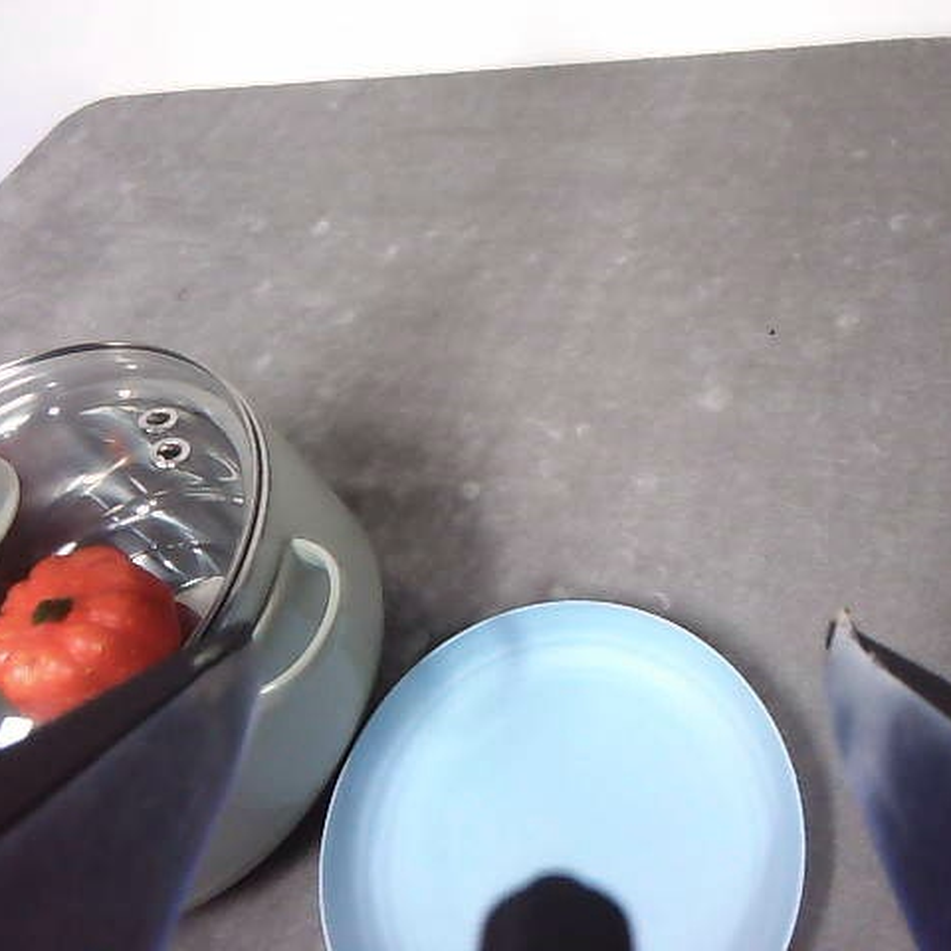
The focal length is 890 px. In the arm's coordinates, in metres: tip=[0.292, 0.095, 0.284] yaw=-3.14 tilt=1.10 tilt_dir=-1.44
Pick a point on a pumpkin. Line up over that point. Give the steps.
Pumpkin: pixel (80, 631)
Going straight down, the gripper lands: below the picture
Error right in the picture ≈ -0.235 m
Error up in the picture ≈ 0.125 m
Picture right, in the arm's axes = (cos(yaw), sin(yaw)) = (cos(-3.14), sin(-3.14)) = (-1.000, -0.002)
Picture up, in the arm's axes = (-sin(yaw), cos(yaw)) = (0.002, -1.000)
Move = error right × picture right + error up × picture up = -0.235 × (-1.000, -0.002) + 0.125 × (0.002, -1.000) = (0.235, -0.125) m
New position = tip + move = (0.292, 0.095) + (0.235, -0.125) = (0.527, -0.030) m
Length of the move = √(0.235² + (-0.125)²) = 0.266 m
Lined up before the move (within 0.02 m)? 0.266 ≥ 0.02, so no
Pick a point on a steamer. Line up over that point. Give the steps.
Steamer: pixel (290, 694)
Going straight down, the gripper lands: below the picture
Error right in the picture ≈ -0.127 m
Error up in the picture ≈ 0.081 m
Picture right, in the arm's axes = (cos(yaw), sin(yaw)) = (cos(-3.14), sin(-3.14)) = (-1.000, -0.002)
Picture up, in the arm's axes = (-sin(yaw), cos(yaw)) = (0.002, -1.000)
Move = error right × picture right + error up × picture up = -0.127 × (-1.000, -0.002) + 0.081 × (0.002, -1.000) = (0.127, -0.081) m
New position = tip + move = (0.292, 0.095) + (0.127, -0.081) = (0.419, 0.014) m
Length of the move = √(0.127² + (-0.081)²) = 0.151 m
Lined up before the move (within 0.02 m)? 0.151 ≥ 0.02, so no
